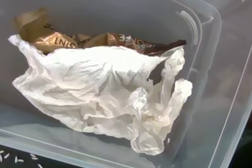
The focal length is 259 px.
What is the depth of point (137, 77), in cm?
25.8
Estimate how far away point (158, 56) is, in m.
0.25
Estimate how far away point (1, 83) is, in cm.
25.0
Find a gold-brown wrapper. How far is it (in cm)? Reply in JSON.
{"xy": [78, 40], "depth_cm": 23.2}
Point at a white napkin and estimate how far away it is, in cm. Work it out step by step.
Location: (102, 94)
Opposite edges: (18, 89), (184, 101)
Apparent size = sqrt((184 - 18)**2 + (101 - 89)**2) = 166 px
Physical size ~ 15.8 cm
Depth = focal length * physical size / apparent size = 259 * 15.8 / 166 = 24.7 cm
